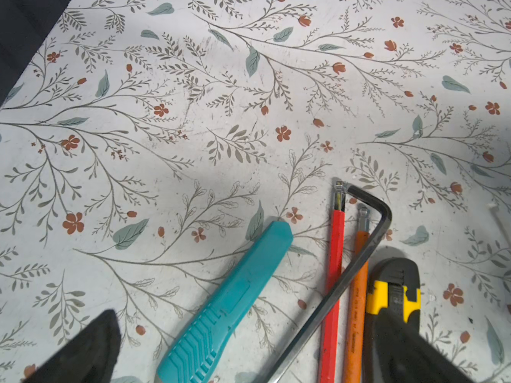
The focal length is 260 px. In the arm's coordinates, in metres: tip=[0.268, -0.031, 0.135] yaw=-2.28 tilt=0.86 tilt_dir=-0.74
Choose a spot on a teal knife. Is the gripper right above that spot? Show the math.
Teal knife: pixel (190, 361)
Going straight down, the gripper lands at: (239, 308)
Gap right in the picture ≈ -0.036 m
Gap up in the picture ≈ -0.032 m
Picture right, in the arm's axes = (cos(yaw), sin(yaw)) = (cos(-2.28), sin(-2.28)) = (-0.651, -0.759)
Picture up, in the arm's axes = (-sin(yaw), cos(yaw)) = (0.759, -0.651)
Move = gap right × picture right + gap up × picture up = -0.036 × (-0.651, -0.759) + (-0.032) × (0.759, -0.651) = (-0.001, 0.048) m
Target = tip + move = (0.268, -0.031) + (-0.001, 0.048) = (0.267, 0.017) m
Length of the move = √((-0.001)² + 0.048²) = 0.048 m
Lined up (within 0.02 m)? 0.048 ≥ 0.02, so no
